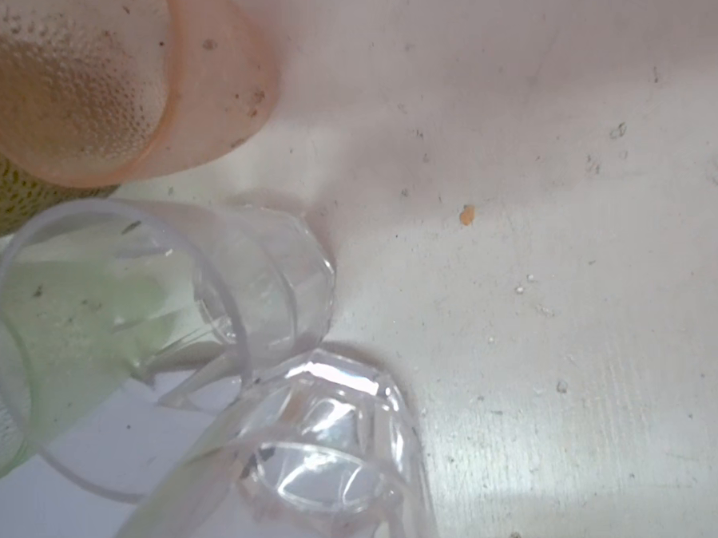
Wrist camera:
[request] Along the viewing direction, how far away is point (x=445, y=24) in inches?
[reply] About 8.1 in
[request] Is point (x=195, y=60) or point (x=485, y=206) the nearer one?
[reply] Point (x=195, y=60)
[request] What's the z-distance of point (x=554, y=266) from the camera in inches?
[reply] About 8.1 in
